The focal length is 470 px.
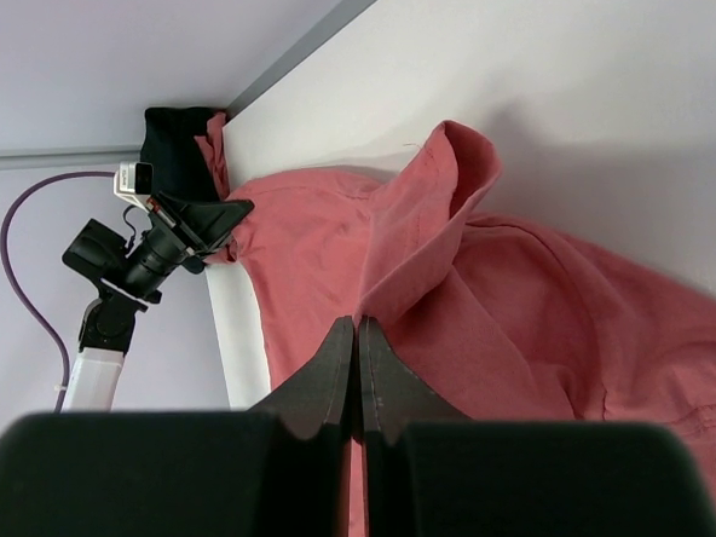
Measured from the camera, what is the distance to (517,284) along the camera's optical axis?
25.5 centimetres

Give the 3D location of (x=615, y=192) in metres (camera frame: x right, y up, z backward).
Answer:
(0.125, 0.037, -0.228)

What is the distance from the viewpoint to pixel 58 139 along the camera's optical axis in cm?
76.7

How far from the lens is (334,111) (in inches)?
16.92

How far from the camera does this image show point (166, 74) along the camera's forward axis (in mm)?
550

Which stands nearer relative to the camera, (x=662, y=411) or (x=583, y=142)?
(x=662, y=411)

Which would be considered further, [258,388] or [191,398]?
[191,398]

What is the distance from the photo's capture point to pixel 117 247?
601 mm

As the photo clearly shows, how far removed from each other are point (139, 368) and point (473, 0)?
2.924ft

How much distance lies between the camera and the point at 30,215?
82.3cm

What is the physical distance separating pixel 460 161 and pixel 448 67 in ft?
0.305

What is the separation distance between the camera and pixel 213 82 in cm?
60.3

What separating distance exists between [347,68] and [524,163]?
20.1 centimetres

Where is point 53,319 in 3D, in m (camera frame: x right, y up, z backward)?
(-0.548, -0.093, -0.845)

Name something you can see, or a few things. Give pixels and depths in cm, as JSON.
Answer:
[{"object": "black cloth", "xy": [172, 133], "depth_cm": 67.5}]

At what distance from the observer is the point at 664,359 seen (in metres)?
0.211

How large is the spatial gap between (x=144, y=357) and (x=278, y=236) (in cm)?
53.6

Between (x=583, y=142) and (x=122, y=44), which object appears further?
(x=122, y=44)
